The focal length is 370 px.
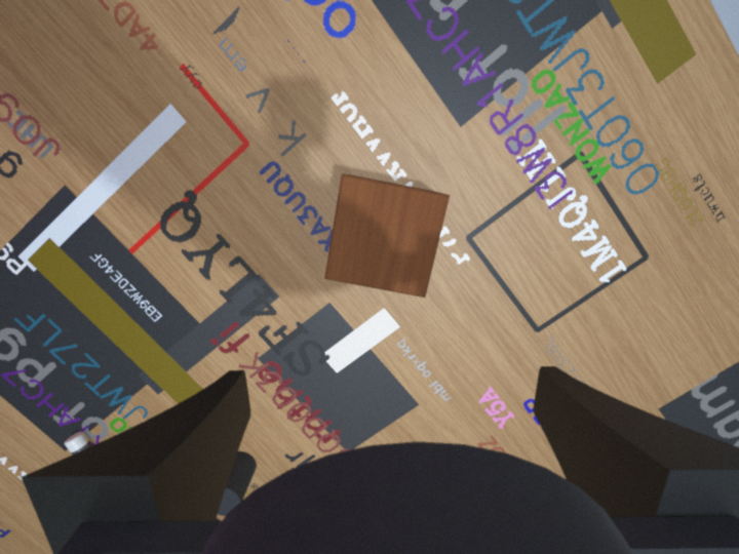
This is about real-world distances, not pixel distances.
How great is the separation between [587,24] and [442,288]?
17.8cm

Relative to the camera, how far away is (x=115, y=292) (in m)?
0.266

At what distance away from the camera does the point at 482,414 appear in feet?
0.935

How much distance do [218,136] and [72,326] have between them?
17.9 cm

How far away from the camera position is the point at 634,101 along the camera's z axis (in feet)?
0.743

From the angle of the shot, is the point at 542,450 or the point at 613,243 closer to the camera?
the point at 613,243

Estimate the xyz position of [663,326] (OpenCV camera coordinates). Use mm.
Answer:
(207, 35, 263)

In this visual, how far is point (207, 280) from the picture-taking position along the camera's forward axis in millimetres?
262

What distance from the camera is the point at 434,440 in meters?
0.292

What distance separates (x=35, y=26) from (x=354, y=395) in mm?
311

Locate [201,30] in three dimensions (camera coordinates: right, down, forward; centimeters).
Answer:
(-10.0, -14.7, 22.2)

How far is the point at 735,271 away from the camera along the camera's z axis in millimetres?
252

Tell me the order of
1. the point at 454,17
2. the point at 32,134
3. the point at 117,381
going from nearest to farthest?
1. the point at 454,17
2. the point at 32,134
3. the point at 117,381

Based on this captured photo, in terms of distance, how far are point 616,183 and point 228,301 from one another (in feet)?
0.890

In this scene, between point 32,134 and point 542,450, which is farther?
point 542,450

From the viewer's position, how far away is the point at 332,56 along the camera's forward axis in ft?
0.735

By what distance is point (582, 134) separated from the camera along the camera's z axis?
23.2cm
